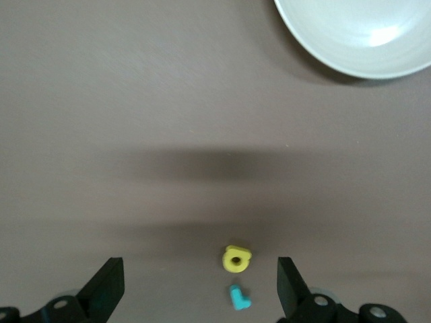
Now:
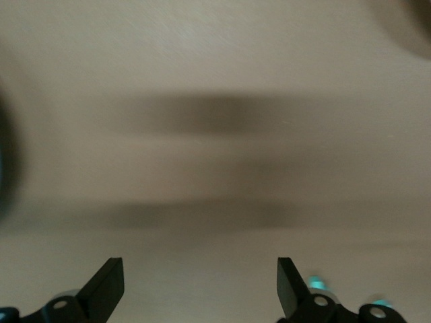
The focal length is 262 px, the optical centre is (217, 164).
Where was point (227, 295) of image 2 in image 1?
[149, 307]
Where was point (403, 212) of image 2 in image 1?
[311, 219]
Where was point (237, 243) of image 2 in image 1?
[156, 249]
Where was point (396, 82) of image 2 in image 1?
[286, 100]
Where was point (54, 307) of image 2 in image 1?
on the gripper
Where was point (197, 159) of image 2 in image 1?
[115, 165]
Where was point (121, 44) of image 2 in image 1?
[46, 62]
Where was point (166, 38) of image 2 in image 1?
[85, 59]
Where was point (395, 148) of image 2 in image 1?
[294, 157]
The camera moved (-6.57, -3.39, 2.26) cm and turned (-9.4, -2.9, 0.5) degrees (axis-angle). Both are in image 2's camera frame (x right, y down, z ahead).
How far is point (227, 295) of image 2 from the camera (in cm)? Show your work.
Match in image 1: (149, 307)
Lens distortion: small
Without the rotation = (149, 307) rotated by (9.4, 2.9, -0.5) degrees = (168, 255)
Disparity in x = 168 - 227 = -59 px
Pixels from centre = 168 - 217 = -49 px
Depth = (focal length * move right - pixels from centre * move ahead) / disparity = (262 * (-6.57) - (-49) * 2.26) / (-59) = (-1721.34 - (-110.74)) / (-59) = -1610.6 / (-59) = 27.3 cm
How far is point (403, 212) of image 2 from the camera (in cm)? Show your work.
Match in image 1: (311, 219)
Lens distortion: small
Without the rotation = (311, 219) rotated by (9.4, 2.9, -0.5) degrees = (324, 175)
Disparity in x = 324 - 403 = -79 px
Pixels from centre = 324 - 217 = 107 px
Depth = (focal length * move right - pixels from centre * move ahead) / disparity = (262 * (-6.57) - 107 * 2.26) / (-79) = (-1721.34 - 241.82) / (-79) = -1963.16 / (-79) = 24.9 cm
